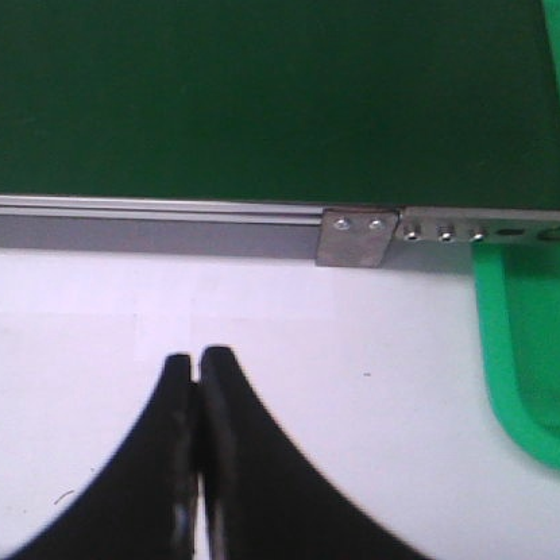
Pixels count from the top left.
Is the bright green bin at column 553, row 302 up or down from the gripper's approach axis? down
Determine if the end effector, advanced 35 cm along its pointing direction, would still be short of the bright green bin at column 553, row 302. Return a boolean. False
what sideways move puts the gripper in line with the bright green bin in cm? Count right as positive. +17.9
